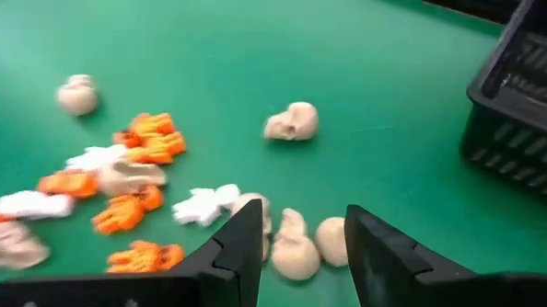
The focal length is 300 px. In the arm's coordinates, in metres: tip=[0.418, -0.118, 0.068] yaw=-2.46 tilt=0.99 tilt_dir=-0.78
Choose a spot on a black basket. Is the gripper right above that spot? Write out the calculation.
Black basket: at (515, 143)
Spot straight below the gripper: (313, 246)
Error right in the picture: about 0.096 m
Error up in the picture: about 0.039 m
Picture right, in the arm's axes = (cos(yaw), sin(yaw)) = (cos(-2.46), sin(-2.46)) = (-0.777, -0.630)
Picture up, in the arm's axes = (-sin(yaw), cos(yaw)) = (0.630, -0.777)
Move = error right * picture right + error up * picture up = 0.096 * (-0.777, -0.630) + 0.039 * (0.630, -0.777) = (-0.050, -0.091) m
Goal = tip + move = (0.418, -0.118) + (-0.050, -0.091) = (0.368, -0.209) m
Length of the move = sqrt((-0.050)^2 + (-0.091)^2) = 0.104 m
Lined up (within 0.02 m)? 0.104 >= 0.02, so no
